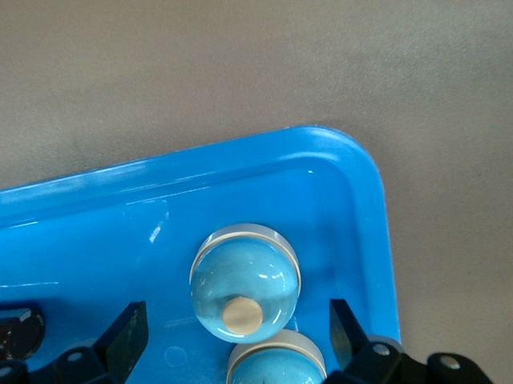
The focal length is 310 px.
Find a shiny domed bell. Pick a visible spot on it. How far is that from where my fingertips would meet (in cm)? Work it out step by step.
Where the fingertips would meet: at (237, 306), depth ≈ 16.4 cm
Shiny domed bell: at (245, 281), depth ≈ 15.2 cm
Ahead = object depth - fingertip depth = 15.2 - 16.4 = -1.2 cm
Right of the fingertips ≈ 0.5 cm
Down from the fingertips ≈ -1.7 cm
Distance = sqrt(ahead^2 + right^2 + down^2) = sqrt((-1.2)^2 + 0.5^2 + (-1.7)^2) = 2.1 cm
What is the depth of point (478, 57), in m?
0.158
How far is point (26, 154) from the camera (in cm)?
17.6
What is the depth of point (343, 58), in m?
0.160
